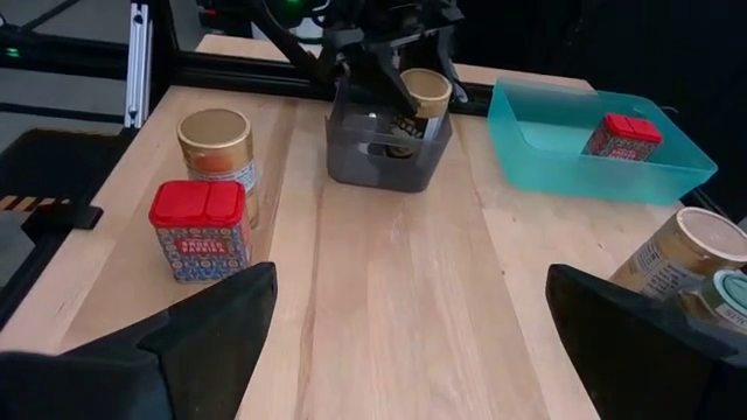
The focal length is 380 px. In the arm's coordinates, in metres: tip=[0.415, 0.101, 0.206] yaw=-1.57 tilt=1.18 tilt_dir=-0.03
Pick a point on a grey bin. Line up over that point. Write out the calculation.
Grey bin: at (358, 139)
Where the gripper would land: below the image
Gap right in the image ≈ -0.018 m
Gap up in the image ≈ 0.277 m
Image right, in the arm's axes = (cos(yaw), sin(yaw)) = (cos(-1.57), sin(-1.57)) = (0.001, -1.000)
Image up, in the arm's axes = (-sin(yaw), cos(yaw)) = (1.000, 0.001)
Move = gap right × image right + gap up × image up = -0.018 × (0.001, -1.000) + 0.277 × (1.000, 0.001) = (0.277, 0.018) m
Goal = tip + move = (0.415, 0.101) + (0.277, 0.018) = (0.692, 0.119) m
Length of the move = √(0.277² + 0.018²) = 0.278 m
Already lined up (within 0.02 m)? 0.278 ≥ 0.02, so no
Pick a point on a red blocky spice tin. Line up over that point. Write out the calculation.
Red blocky spice tin: at (199, 209)
Where the gripper would land: below the image
Gap right in the image ≈ -0.136 m
Gap up in the image ≈ 0.143 m
Image right, in the arm's axes = (cos(yaw), sin(yaw)) = (cos(-1.57), sin(-1.57)) = (0.001, -1.000)
Image up, in the arm's axes = (-sin(yaw), cos(yaw)) = (1.000, 0.001)
Move = gap right × image right + gap up × image up = -0.136 × (0.001, -1.000) + 0.143 × (1.000, 0.001) = (0.143, 0.136) m
Goal = tip + move = (0.415, 0.101) + (0.143, 0.136) = (0.558, 0.237) m
Length of the move = √(0.143² + 0.136²) = 0.197 m
Already lined up (within 0.02 m)? 0.197 ≥ 0.02, so no
